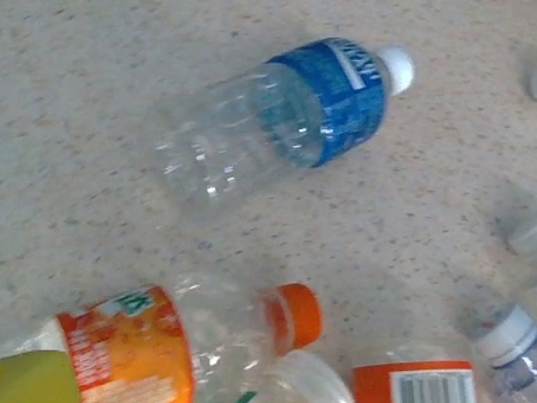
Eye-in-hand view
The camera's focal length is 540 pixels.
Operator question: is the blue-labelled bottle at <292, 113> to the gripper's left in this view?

Yes.

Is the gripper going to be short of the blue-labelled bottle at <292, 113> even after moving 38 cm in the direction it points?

No.

